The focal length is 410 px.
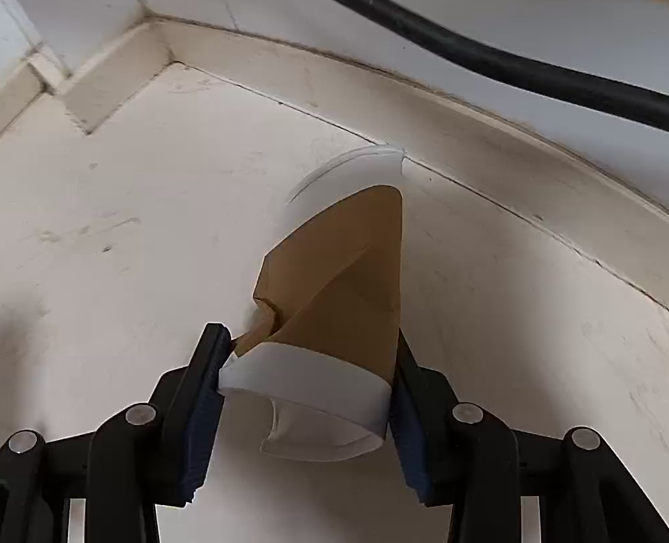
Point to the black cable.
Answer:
(410, 24)

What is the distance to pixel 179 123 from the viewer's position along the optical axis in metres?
0.22

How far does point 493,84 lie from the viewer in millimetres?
107

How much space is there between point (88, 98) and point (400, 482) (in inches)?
11.23

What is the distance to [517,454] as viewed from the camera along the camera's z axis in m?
0.07

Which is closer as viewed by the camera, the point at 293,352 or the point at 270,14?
the point at 293,352

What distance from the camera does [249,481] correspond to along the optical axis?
125mm

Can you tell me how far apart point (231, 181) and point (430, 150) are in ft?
0.31

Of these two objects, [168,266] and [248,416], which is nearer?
[248,416]

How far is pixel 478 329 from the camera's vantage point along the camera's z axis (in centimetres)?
13.7

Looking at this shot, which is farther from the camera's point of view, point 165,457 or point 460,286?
point 460,286

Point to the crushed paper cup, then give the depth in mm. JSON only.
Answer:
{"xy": [336, 286], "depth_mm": 104}

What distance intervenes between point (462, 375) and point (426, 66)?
103mm

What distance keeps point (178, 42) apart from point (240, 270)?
16.6 cm

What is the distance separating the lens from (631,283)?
0.413ft

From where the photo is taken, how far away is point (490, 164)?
0.447 feet

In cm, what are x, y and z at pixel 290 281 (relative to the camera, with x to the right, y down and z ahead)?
(-1.2, 0.3, 11.4)

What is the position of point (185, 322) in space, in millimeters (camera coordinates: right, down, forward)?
(-60, 22, 158)

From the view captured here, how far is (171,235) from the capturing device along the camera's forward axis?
7.13 inches
